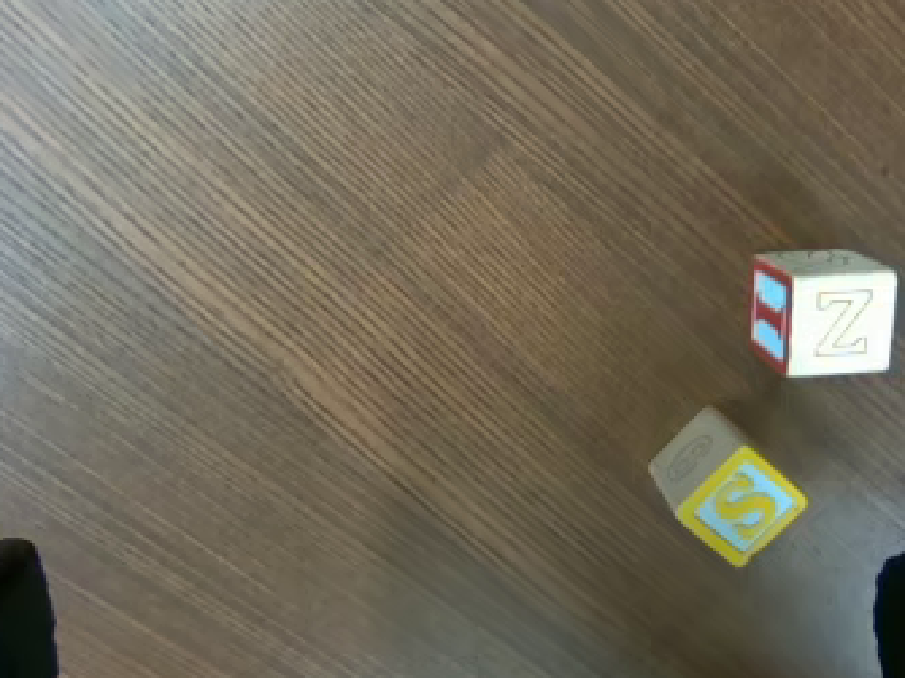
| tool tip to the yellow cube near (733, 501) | 17.8 cm |
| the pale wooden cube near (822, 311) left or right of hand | right |
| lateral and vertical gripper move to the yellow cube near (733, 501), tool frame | 7.3 cm right and 9.8 cm down |
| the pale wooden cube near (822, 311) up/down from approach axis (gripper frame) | 4.3 cm down |
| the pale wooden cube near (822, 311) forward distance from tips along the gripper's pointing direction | 14.4 cm |
